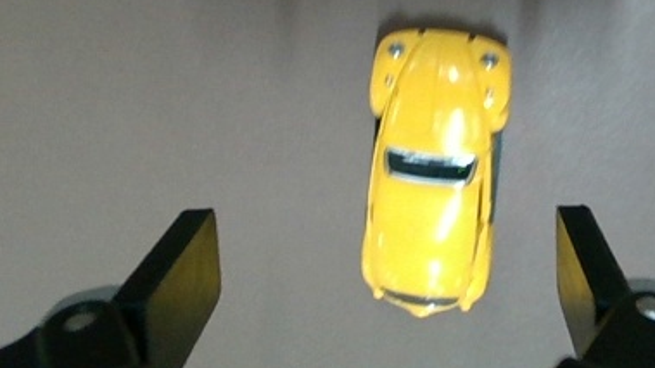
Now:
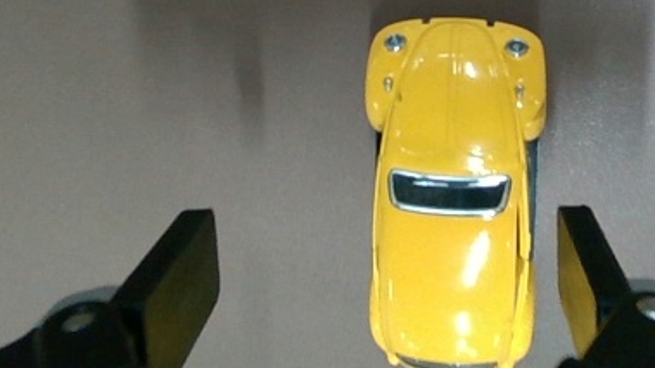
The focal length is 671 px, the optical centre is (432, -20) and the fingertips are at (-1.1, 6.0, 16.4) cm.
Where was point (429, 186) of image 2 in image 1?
[415, 163]
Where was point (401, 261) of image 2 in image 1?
[389, 217]
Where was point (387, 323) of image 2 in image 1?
[376, 264]
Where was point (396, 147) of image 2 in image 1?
[391, 131]
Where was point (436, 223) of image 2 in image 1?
[418, 189]
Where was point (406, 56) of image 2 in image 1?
[403, 60]
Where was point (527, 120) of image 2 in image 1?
[494, 115]
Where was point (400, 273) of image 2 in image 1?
[387, 226]
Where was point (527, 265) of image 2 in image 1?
[487, 226]
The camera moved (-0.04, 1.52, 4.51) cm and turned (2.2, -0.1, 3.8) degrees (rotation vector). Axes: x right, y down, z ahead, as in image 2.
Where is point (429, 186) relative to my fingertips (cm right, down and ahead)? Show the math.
Match in image 1: (415, 163)
Lens distortion: small
Without the rotation = (415, 163) rotated by (-2.2, 0.1, -3.8) degrees = (429, 192)
Parallax in y = 192 - 186 = 6 px, too small to triangulate
Estimated depth ≈ 15.3 cm
Right of the camera = (x - centre x) · depth / focal length = (429 - 432) · 15.3 / 671 = -0.1 cm
Down from the camera = (y - centre y) · depth / focal length = (186 - (-20)) · 15.3 / 671 = 4.7 cm
From the fingertips = (right, down, depth) - fingertips = (-0.1, 4.7, 15.3) - (-1.1, 6.0, 16.4) = (1.0, -1.3, -1.1) cm
Between the fingers? maybe
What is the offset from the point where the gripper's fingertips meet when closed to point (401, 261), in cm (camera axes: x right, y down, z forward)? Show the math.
Match in image 1: (389, 217)
Lens distortion: small
Without the rotation = (389, 217) rotated by (-2.2, 0.1, -3.8) degrees = (406, 249)
Parallax in y = 249 - 261 = -12 px
Pixels from centre = 249 - (-20) = 269 px
Depth = (focal length · move down - pixels from centre · move ahead) / parallax = (671 · 1.52 - 269 · 4.51) / (-12) = (1019.92 - 1213.19) / (-12) = -193.27 / (-12) = 16.1 cm
Right of the camera = (x - centre x) · depth / focal length = (401 - 432) · 16.1 / 671 = -0.7 cm
Down from the camera = (y - centre y) · depth / focal length = (261 - (-20)) · 16.1 / 671 = 6.7 cm
From the fingertips = (right, down, depth) - fingertips = (-0.7, 6.7, 16.1) - (-1.1, 6.0, 16.4) = (0.4, 0.7, -0.3) cm
Between the fingers? yes
